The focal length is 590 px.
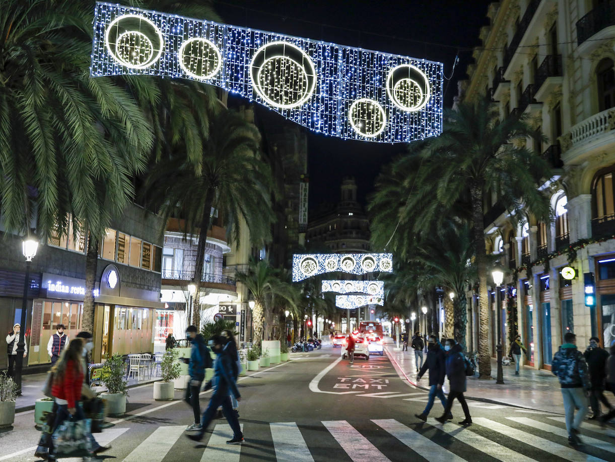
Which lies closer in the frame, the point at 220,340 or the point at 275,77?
the point at 220,340

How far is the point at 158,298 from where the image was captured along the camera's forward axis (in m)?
38.9

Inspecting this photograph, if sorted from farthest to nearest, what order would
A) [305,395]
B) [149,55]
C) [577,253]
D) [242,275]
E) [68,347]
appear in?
[242,275]
[577,253]
[305,395]
[149,55]
[68,347]

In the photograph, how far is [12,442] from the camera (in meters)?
10.1

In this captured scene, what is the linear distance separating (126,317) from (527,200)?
21977 mm

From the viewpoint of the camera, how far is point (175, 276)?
1874 inches

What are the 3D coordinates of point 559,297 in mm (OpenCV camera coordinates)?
(11601, 3052, 27540)

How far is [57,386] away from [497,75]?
117 feet

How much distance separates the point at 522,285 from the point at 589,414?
815 inches

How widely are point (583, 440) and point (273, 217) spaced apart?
869 inches

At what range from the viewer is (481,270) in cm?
2481

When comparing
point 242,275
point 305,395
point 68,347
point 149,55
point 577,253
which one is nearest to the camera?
point 68,347

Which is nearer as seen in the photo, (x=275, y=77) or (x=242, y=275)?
(x=275, y=77)

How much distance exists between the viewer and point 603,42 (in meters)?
23.2

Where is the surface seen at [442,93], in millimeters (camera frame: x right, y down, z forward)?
(3370, -3428, 14878)

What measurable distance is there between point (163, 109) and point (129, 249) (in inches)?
323

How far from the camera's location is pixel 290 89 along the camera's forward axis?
12.9 metres

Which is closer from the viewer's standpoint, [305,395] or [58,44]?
[58,44]

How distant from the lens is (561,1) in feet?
87.0

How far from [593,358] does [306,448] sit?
7545mm

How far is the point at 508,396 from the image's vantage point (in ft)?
58.7

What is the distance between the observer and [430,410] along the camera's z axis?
14160 mm

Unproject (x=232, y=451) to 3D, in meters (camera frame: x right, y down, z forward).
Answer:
(-1.17, 3.44, 9.26)
